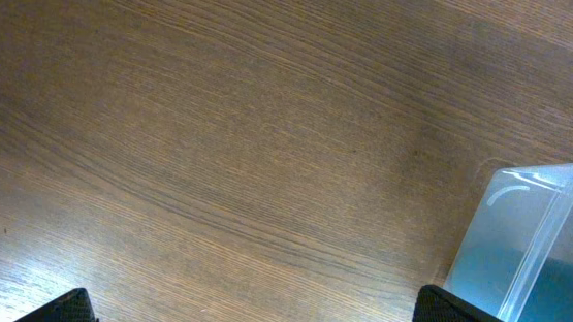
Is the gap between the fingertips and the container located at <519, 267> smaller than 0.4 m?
yes
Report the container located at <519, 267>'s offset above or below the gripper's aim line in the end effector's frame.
down by 0.069 m
